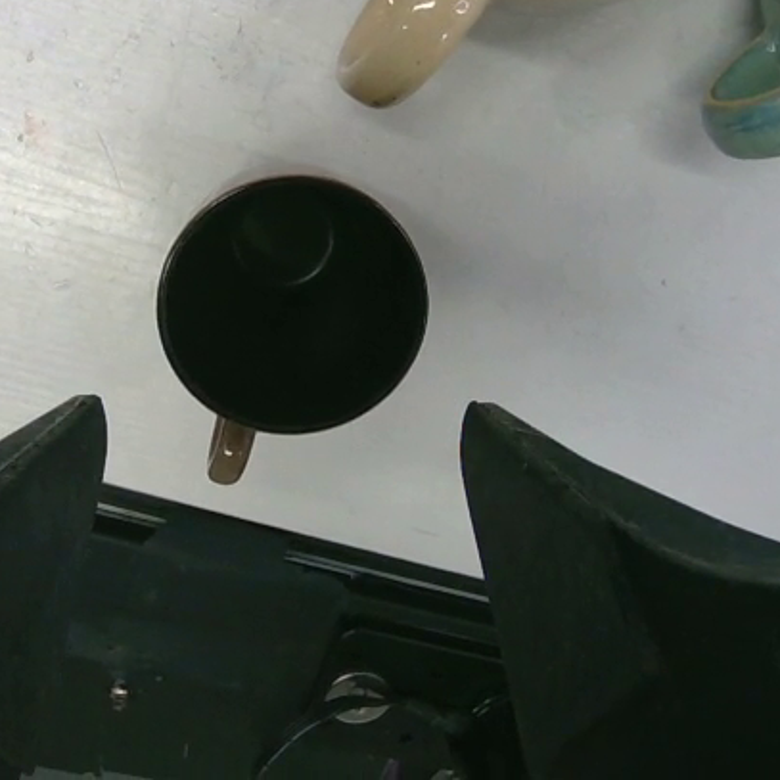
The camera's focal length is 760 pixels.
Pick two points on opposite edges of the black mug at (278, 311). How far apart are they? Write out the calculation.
True size ≈ 6.6 cm
Endpoints: (173, 368), (411, 240)
Size in the image = √((411 − 173)² + (368 − 240)²) = 270 px
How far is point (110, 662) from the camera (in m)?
0.328
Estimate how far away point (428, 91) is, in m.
0.251
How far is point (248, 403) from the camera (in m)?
0.198
